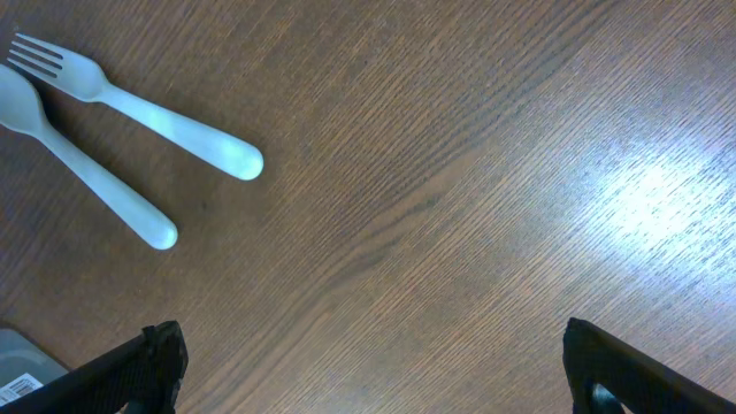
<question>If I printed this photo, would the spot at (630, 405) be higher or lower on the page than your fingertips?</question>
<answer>lower</answer>
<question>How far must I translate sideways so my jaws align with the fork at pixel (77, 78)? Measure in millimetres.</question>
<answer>left by 175 mm</answer>
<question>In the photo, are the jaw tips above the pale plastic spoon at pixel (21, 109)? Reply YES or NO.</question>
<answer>NO</answer>
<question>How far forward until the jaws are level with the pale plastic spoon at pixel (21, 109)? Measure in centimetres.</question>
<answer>15.8 cm</answer>
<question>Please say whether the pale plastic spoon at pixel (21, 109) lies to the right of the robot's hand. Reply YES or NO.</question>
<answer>NO</answer>
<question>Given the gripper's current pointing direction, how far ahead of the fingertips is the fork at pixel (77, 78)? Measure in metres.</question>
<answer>0.162 m</answer>
